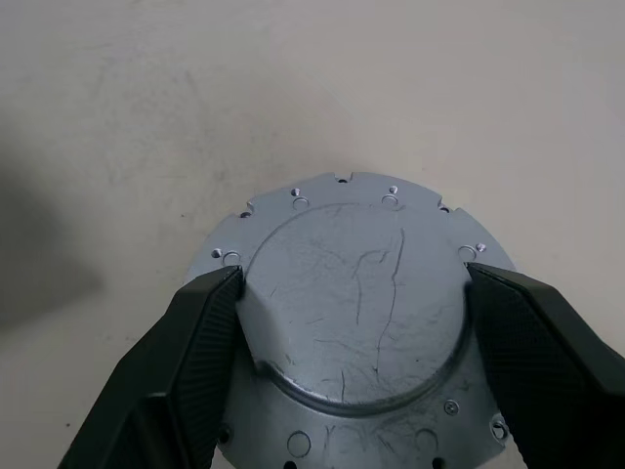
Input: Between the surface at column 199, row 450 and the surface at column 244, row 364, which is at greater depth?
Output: The surface at column 244, row 364
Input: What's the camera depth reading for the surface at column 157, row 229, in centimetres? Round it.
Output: Approx. 14cm
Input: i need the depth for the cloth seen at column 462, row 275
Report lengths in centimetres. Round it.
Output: Not in frame
